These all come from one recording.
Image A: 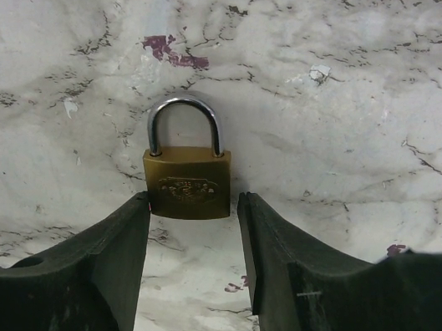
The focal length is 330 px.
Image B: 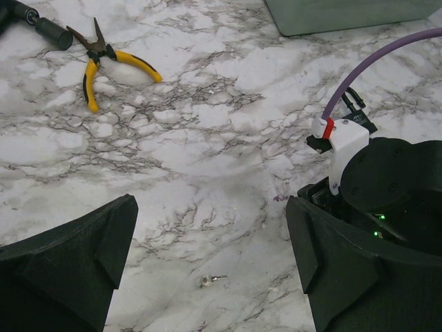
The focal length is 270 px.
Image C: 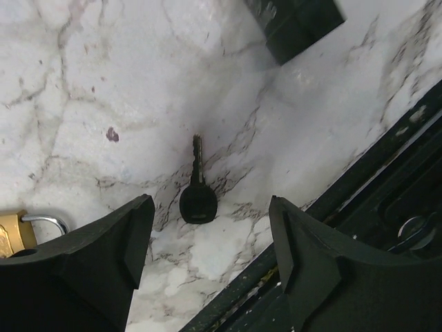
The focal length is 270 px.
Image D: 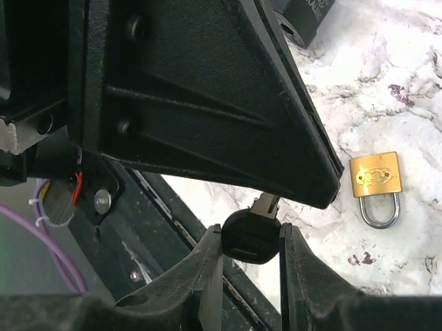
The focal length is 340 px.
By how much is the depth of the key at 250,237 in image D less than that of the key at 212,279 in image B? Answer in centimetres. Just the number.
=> 21.4
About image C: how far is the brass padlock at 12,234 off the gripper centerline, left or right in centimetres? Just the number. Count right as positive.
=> -13.1
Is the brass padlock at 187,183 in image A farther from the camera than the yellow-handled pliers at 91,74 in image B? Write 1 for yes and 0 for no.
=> 0
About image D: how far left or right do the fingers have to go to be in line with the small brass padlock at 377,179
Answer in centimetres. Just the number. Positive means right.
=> 8.6
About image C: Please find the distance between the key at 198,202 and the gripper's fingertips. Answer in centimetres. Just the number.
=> 4.2
